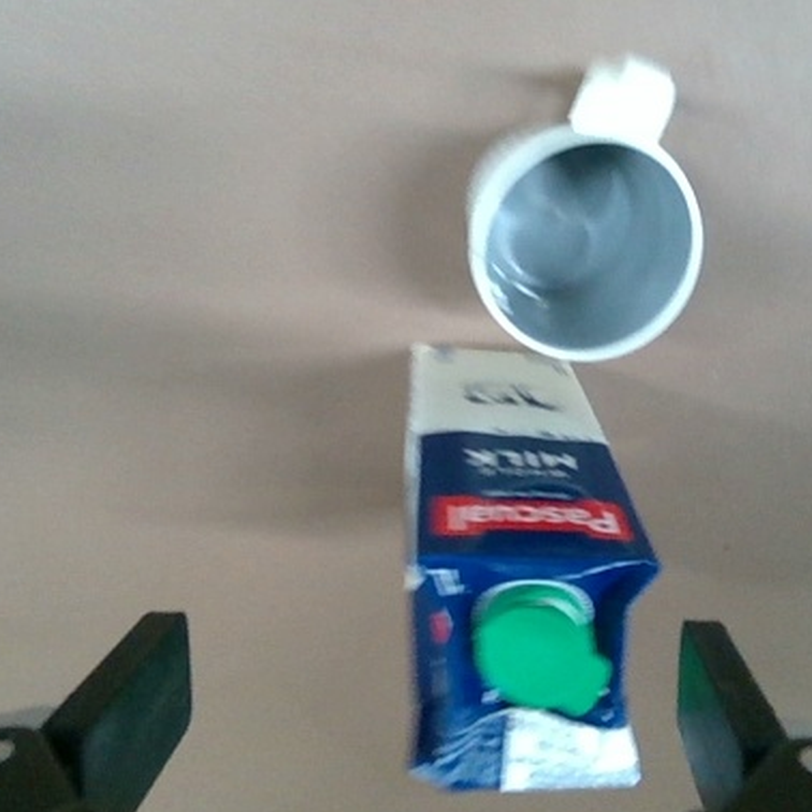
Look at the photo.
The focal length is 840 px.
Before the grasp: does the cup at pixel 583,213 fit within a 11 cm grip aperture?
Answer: Yes
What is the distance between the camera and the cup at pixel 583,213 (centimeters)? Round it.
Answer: About 39 cm from the camera.
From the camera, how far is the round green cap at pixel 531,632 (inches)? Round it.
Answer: 9 in, roughly.
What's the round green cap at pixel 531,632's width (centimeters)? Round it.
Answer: 3 cm or so.
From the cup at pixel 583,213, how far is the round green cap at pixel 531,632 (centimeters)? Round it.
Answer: ~22 cm
